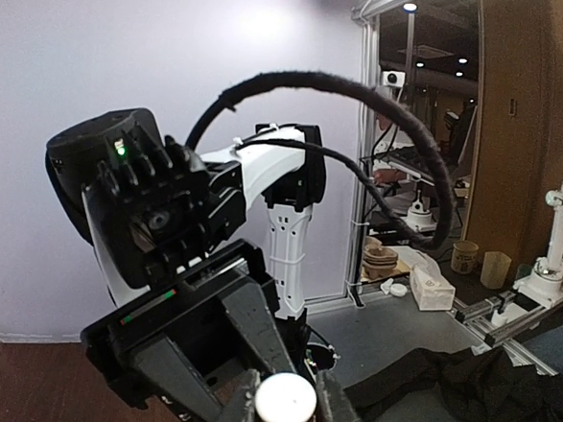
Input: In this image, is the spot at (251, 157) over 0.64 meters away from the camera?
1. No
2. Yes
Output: 1.
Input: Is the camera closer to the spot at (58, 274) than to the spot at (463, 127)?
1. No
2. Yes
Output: 2.
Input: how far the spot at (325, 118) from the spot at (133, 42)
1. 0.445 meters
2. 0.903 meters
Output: 1.
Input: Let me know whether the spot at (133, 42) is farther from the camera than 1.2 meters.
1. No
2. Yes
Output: 1.
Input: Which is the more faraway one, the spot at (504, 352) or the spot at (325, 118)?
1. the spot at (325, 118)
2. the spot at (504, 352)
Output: 1.
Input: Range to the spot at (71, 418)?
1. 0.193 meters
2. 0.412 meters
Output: 2.
